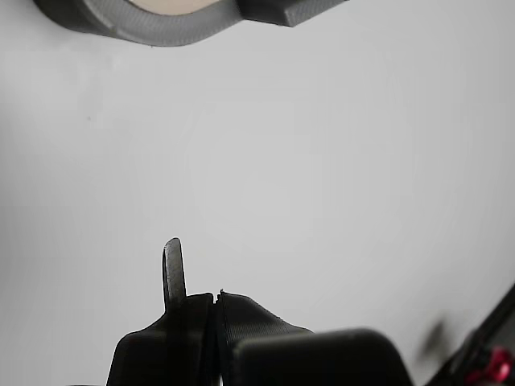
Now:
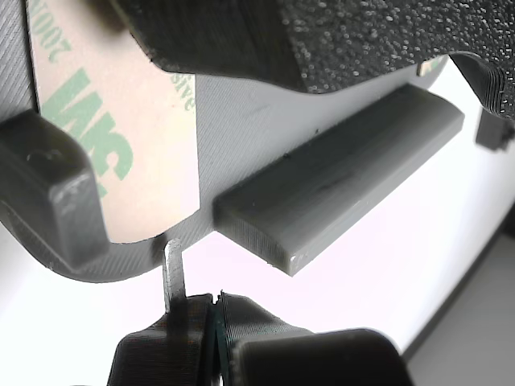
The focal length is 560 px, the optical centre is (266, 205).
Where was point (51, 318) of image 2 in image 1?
[141, 132]
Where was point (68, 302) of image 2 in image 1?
[156, 119]
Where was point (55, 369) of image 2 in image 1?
[147, 185]
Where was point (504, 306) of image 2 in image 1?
out of view
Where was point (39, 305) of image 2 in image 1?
[129, 118]
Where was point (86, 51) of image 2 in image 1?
out of view
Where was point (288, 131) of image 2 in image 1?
out of view
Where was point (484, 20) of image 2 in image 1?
out of view
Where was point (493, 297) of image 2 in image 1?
out of view
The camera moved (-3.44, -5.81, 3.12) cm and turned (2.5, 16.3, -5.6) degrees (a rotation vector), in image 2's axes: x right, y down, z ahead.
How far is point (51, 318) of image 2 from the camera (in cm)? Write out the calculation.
Match in image 1: (141, 132)
Lens distortion: too large to triangulate
Depth by eye ≈ 14.7 cm
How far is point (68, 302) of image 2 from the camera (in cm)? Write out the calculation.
Match in image 1: (156, 119)
Lens distortion: too large to triangulate
Depth by eye ≈ 15.0 cm
